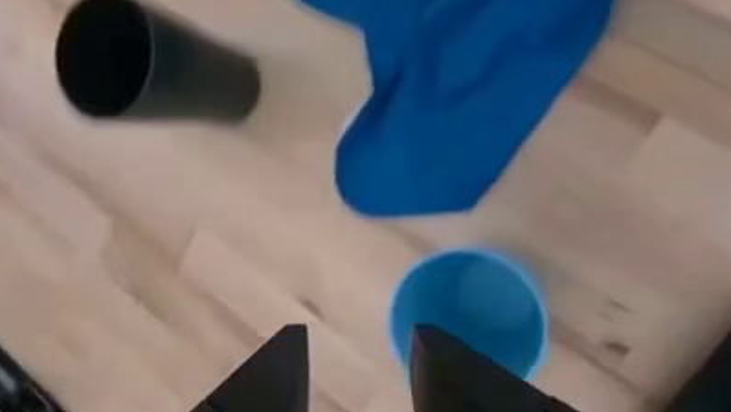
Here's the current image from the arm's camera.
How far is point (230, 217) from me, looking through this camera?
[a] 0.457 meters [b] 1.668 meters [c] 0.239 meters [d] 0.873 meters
a
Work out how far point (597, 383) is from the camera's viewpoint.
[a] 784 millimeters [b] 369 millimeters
b
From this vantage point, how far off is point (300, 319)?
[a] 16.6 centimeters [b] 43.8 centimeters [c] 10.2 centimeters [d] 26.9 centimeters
b
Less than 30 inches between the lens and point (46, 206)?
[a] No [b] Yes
b
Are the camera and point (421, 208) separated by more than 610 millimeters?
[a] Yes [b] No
b
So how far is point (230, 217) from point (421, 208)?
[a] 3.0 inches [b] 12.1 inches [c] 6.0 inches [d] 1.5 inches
c
